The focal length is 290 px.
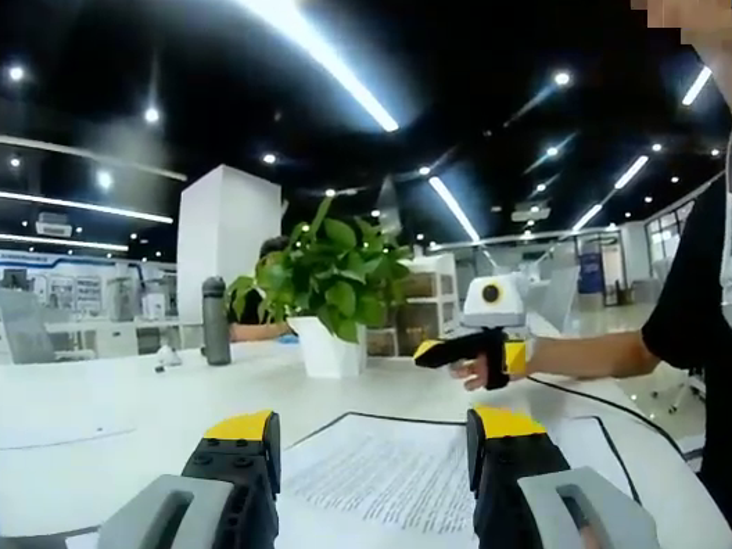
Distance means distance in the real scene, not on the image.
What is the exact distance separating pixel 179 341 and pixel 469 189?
466.2cm

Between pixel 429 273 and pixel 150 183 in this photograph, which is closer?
pixel 429 273

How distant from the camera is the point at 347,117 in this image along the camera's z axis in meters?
2.85

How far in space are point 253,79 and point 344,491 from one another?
293.7cm

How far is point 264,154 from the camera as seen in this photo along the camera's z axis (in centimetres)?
332.4

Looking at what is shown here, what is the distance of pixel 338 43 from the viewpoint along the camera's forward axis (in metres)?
1.82

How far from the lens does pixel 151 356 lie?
2.331ft

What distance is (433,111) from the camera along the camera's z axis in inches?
107.93

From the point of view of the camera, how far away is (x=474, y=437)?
0.09m

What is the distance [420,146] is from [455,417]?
11.858 feet

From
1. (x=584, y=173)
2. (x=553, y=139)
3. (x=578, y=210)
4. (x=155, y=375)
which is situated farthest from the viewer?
(x=578, y=210)

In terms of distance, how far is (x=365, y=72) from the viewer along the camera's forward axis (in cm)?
218.8

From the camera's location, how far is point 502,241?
553.0 cm

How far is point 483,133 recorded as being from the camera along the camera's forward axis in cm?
309.1

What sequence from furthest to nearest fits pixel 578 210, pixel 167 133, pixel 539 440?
pixel 578 210 > pixel 167 133 > pixel 539 440

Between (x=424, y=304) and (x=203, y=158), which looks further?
(x=203, y=158)

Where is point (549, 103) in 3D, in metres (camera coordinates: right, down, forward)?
(2.013, -1.891, 2.356)

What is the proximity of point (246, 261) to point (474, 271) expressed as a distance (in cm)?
430.5

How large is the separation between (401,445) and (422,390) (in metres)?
0.19

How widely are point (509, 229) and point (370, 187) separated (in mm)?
3073

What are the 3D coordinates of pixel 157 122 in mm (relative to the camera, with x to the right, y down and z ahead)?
(-2261, -1647, 2264)

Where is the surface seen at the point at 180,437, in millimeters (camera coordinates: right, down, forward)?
(-219, 191, 256)

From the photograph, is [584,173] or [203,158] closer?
[203,158]
